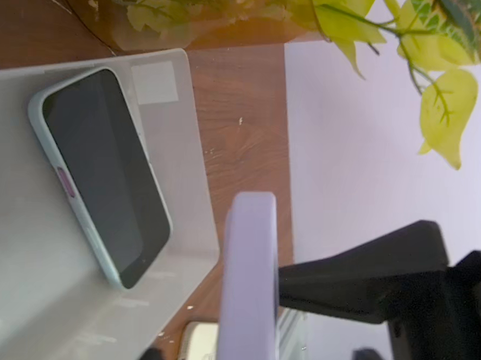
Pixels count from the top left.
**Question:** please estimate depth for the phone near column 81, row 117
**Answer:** 10.0 inches

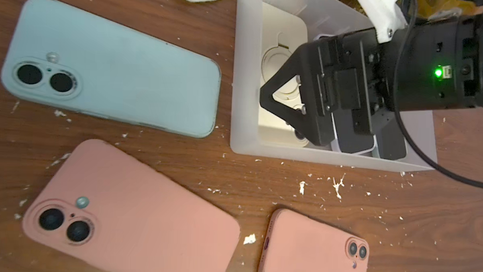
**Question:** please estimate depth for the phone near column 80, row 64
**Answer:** 8.2 inches

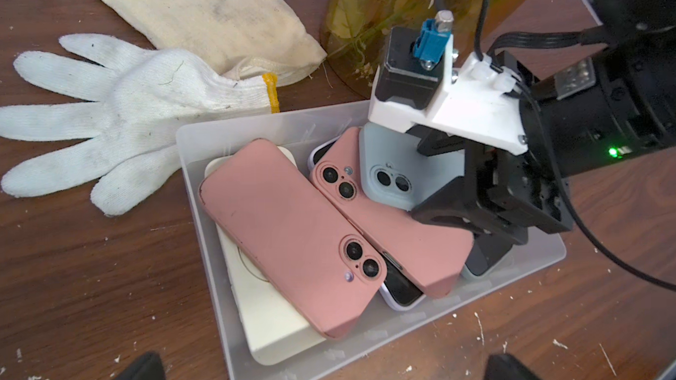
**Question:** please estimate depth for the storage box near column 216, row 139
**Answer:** 10.4 inches

